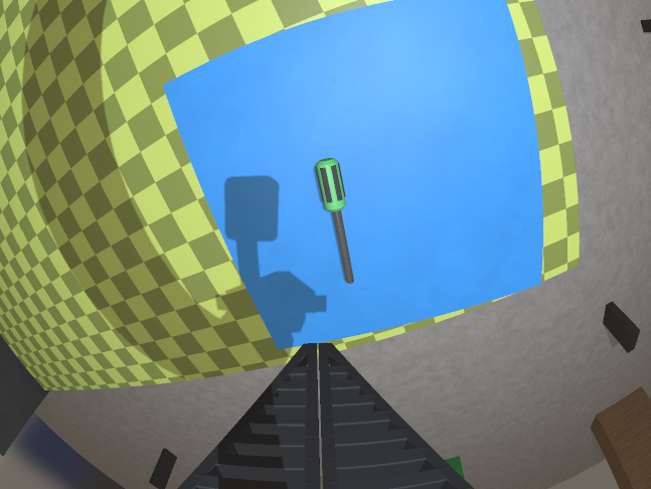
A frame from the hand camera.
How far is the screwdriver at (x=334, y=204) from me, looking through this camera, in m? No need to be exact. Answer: About 0.28 meters.
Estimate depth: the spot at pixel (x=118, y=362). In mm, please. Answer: About 433 millimeters.
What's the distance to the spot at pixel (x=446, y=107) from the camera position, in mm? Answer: About 251 millimeters.
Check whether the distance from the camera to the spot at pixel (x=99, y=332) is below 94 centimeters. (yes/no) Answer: Yes.
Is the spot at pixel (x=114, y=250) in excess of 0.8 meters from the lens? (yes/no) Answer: No.
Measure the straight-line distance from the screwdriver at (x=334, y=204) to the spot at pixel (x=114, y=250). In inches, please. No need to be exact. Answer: About 11 inches.
